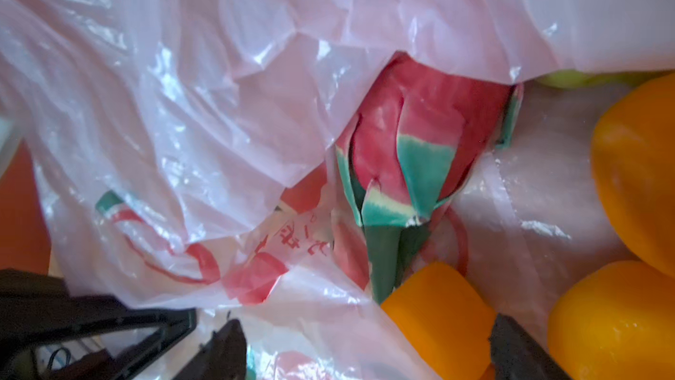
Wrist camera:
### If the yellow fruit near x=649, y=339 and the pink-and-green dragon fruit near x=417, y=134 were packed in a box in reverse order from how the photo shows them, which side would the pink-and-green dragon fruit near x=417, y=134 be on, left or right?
right

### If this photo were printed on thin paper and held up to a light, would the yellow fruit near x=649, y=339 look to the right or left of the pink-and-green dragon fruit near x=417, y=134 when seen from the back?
left

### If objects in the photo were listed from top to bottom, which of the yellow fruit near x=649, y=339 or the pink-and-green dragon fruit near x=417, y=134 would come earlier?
the pink-and-green dragon fruit

